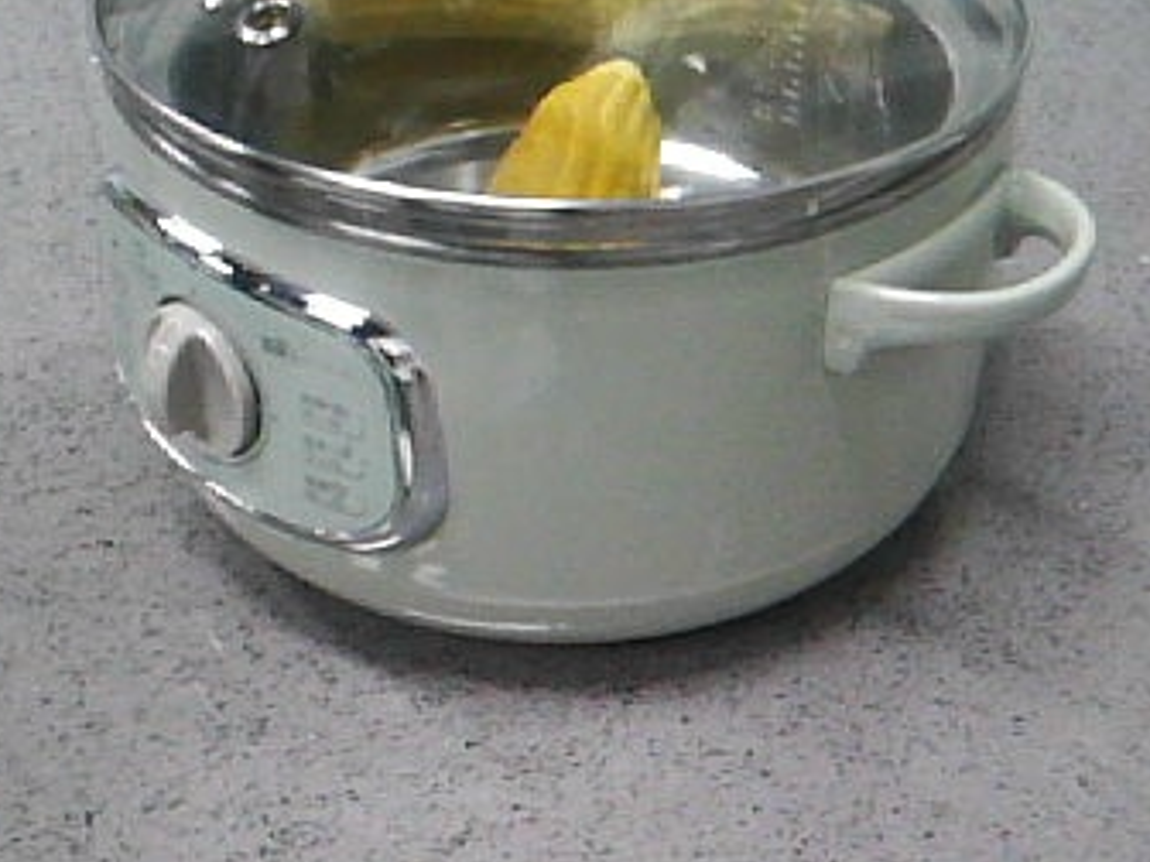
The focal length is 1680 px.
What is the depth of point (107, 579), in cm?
47.9
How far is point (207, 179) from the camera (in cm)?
38.4
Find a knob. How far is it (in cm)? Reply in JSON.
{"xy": [200, 384], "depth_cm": 40.1}
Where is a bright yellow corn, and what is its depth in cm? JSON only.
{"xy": [586, 145], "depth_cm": 48.8}
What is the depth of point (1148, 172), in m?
0.653
